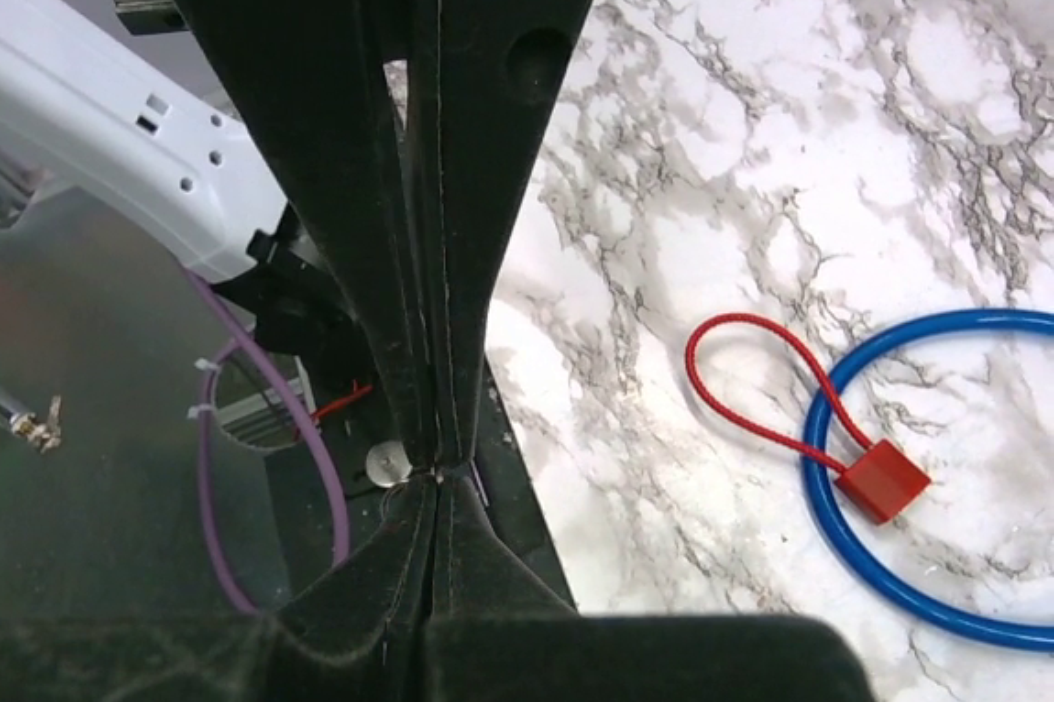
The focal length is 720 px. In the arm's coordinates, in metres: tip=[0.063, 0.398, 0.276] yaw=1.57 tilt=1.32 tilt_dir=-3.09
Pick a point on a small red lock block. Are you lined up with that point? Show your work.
Small red lock block: at (880, 481)
Spot straight below the gripper: (443, 493)
Error right in the picture ≈ 0.166 m
Error up in the picture ≈ 0.066 m
Picture right, in the arm's axes = (cos(yaw), sin(yaw)) = (cos(1.57), sin(1.57)) = (0.001, 1.000)
Picture up, in the arm's axes = (-sin(yaw), cos(yaw)) = (-1.000, 0.001)
Move = error right × picture right + error up × picture up = 0.166 × (0.001, 1.000) + 0.066 × (-1.000, 0.001) = (-0.066, 0.166) m
Goal = tip + move = (0.063, 0.398) + (-0.066, 0.166) = (-0.003, 0.564) m
Distance to move = √((-0.066)² + 0.166²) = 0.179 m
Lined up (within 0.02 m)? 0.179 ≥ 0.02, so no
